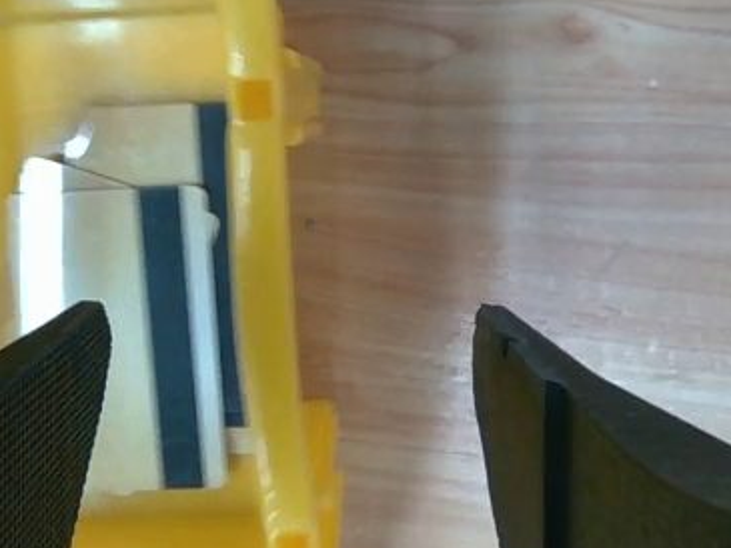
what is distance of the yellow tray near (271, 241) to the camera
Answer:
6.3 inches
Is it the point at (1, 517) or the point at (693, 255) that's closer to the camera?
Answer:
the point at (1, 517)
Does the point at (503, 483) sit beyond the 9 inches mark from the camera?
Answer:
no
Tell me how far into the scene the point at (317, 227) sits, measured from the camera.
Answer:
9.3 inches
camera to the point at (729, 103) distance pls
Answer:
8.8 inches
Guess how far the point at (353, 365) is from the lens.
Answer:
9.6 inches
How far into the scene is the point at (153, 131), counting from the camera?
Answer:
9.1 inches
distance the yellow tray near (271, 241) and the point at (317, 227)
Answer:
3.0 inches
